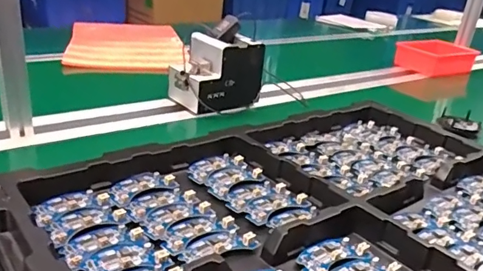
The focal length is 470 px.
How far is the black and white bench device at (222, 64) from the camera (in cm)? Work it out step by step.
Opposite edges: (226, 16), (226, 110)
Real span ≈ 21.0 cm
Apparent span = 110 − 16 = 94 px
Distance from the camera = focal length × real span ÷ apparent span = 470 × 21.0 ÷ 94 = 105.0 cm
